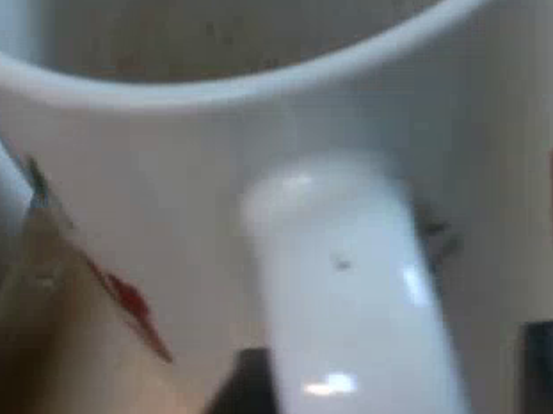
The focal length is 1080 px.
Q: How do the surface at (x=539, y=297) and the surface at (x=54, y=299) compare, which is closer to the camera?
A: The surface at (x=539, y=297).
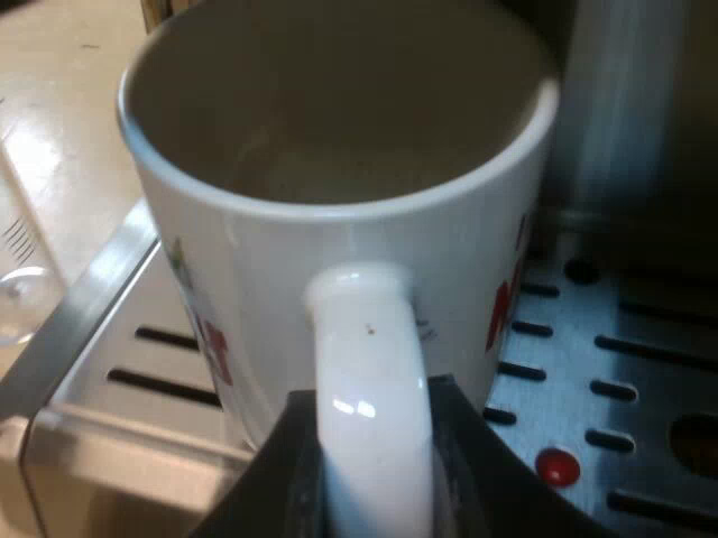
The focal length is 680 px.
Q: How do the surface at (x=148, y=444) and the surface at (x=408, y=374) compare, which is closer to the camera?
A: The surface at (x=408, y=374).
